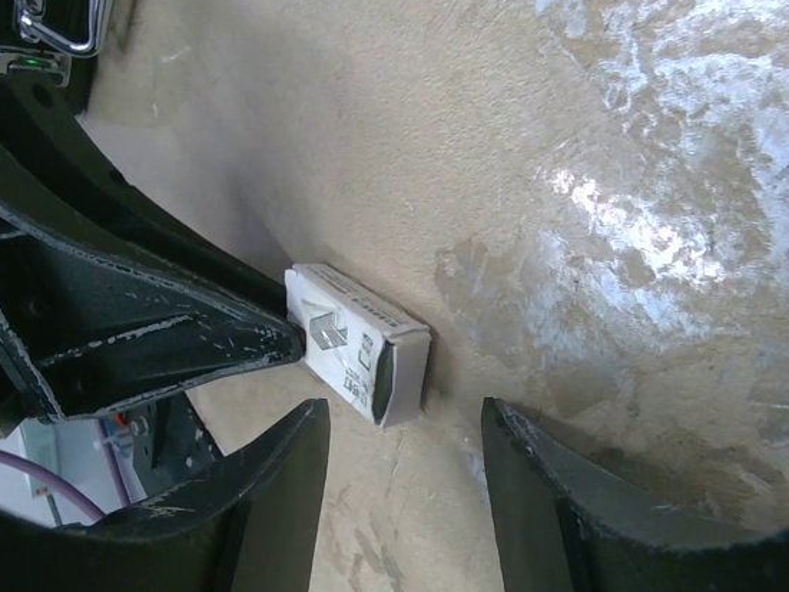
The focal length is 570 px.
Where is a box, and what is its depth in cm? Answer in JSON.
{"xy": [367, 347], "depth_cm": 16.1}
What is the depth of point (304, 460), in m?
0.115
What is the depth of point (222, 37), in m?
0.225
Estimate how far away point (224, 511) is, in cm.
7.5
